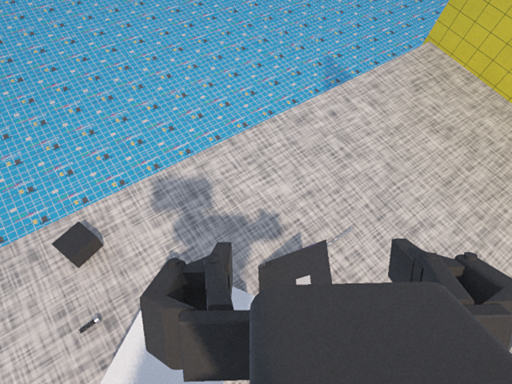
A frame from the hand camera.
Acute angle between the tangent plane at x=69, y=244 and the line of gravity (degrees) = 90
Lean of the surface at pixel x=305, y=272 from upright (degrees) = 35
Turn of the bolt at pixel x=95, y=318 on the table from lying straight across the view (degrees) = 40
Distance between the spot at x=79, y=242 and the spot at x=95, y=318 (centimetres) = 9
